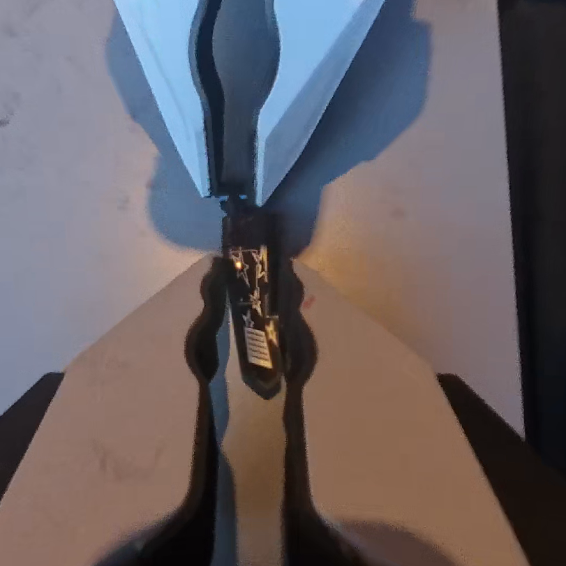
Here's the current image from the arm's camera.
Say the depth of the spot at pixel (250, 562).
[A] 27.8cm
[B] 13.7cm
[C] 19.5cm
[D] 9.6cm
B
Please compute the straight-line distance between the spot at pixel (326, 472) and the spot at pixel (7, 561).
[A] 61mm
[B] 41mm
B
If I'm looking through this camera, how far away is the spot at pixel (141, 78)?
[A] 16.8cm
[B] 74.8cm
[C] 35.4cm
A
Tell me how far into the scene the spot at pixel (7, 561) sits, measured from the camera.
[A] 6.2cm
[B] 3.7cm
A
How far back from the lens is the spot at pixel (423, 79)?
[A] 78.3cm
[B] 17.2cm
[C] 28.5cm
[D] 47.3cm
B
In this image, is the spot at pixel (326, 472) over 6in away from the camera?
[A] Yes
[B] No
B
